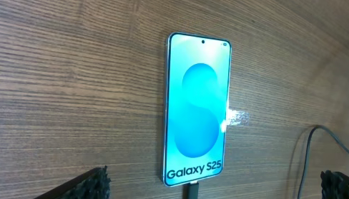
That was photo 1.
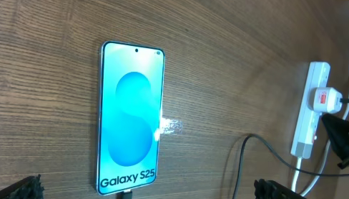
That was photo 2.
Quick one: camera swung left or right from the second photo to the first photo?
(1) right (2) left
(2)
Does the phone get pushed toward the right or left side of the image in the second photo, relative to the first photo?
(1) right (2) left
(2)
